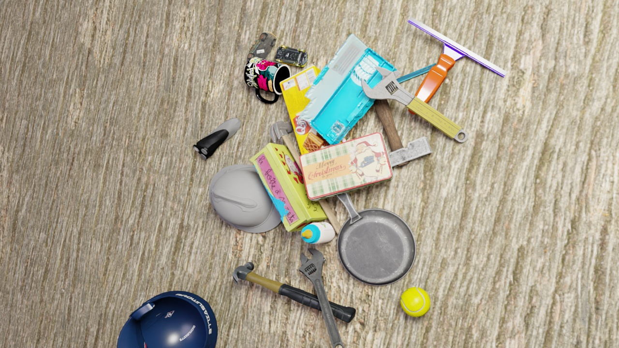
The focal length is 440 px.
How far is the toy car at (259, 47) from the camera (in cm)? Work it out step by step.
Opposite edges: (268, 32), (247, 63)
Real size across the line of sight ≈ 10.4 cm
Size in pixels = √((268 − 247)² + (63 − 32)²) = 37 px
Distance = focal length × real size ÷ size in pixels = 440 × 10.4 ÷ 37 = 123.7 cm
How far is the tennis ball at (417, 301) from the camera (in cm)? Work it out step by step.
Opposite edges: (400, 301), (430, 301)
Real size across the line of sight ≈ 6.9 cm
Size in pixels = 430 − 400 = 30 px
Distance = focal length × real size ÷ size in pixels = 440 × 6.9 ÷ 30 = 101.2 cm
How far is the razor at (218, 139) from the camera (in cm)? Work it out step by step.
Opposite edges: (198, 153), (239, 120)
Real size across the line of sight ≈ 15.1 cm
Size in pixels = √((239 − 198)² + (153 − 120)²) = 53 px
Distance = focal length × real size ÷ size in pixels = 440 × 15.1 ÷ 53 = 125.4 cm
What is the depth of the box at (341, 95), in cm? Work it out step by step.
Opposite edges: (375, 52), (313, 129)
Real size across the line of sight ≈ 22.5 cm
Size in pixels = √((375 − 313)² + (129 − 52)²) = 99 px
Distance = focal length × real size ÷ size in pixels = 440 × 22.5 ÷ 99 = 100.0 cm
